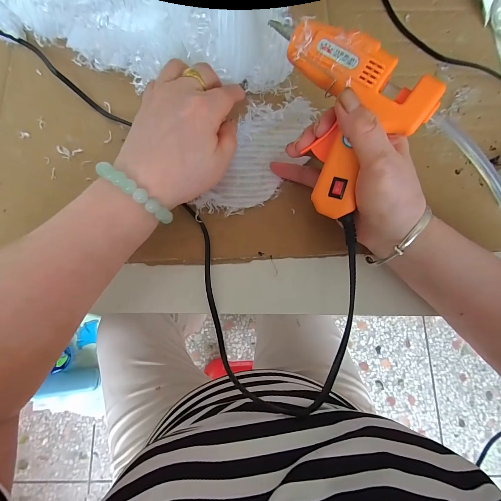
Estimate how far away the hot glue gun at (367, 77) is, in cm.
20.9
